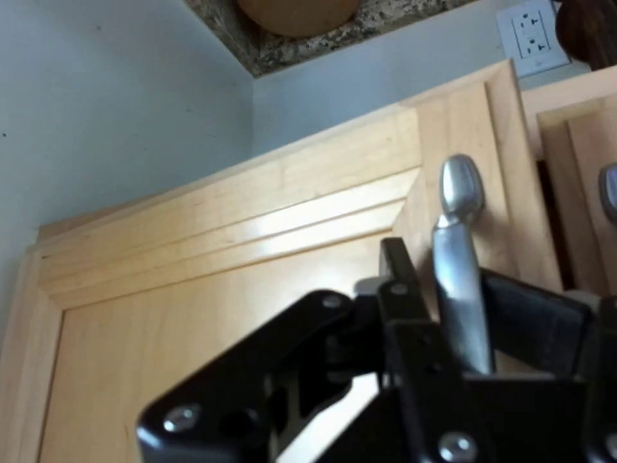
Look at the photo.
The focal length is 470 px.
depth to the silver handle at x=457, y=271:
14.4cm
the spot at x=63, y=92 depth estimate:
44.9cm
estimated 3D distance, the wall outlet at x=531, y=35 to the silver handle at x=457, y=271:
56.8cm
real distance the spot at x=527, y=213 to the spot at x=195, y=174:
49.4cm
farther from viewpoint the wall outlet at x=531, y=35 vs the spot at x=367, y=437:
the wall outlet at x=531, y=35
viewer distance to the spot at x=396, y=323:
10.3cm
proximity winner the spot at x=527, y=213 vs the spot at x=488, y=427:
the spot at x=488, y=427
